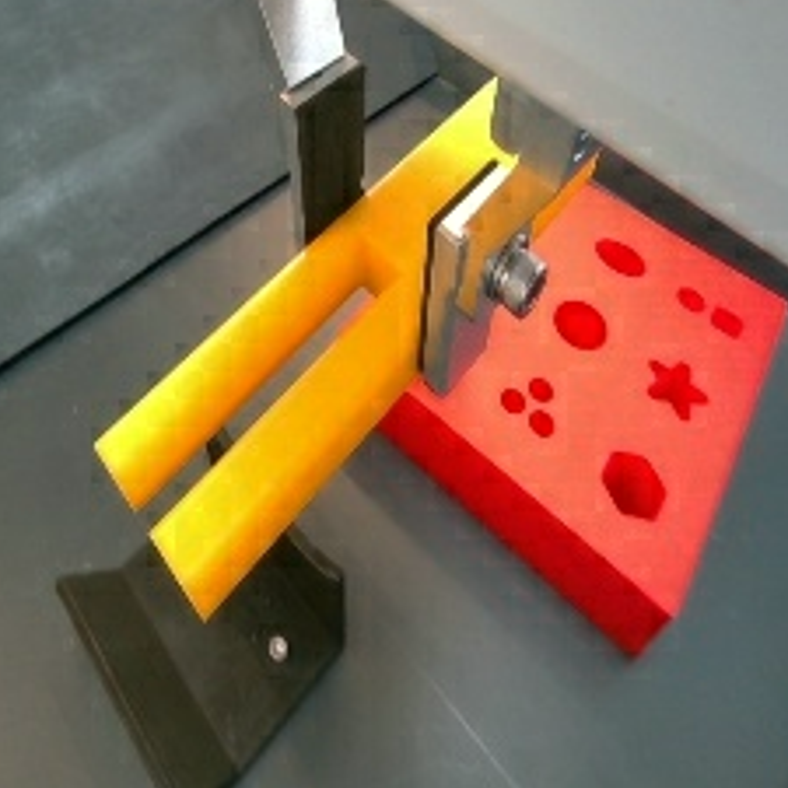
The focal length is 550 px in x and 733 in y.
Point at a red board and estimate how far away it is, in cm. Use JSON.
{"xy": [597, 436], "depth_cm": 33.0}
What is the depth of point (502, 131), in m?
0.116
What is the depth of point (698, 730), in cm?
30.0
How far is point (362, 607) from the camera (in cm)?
33.0
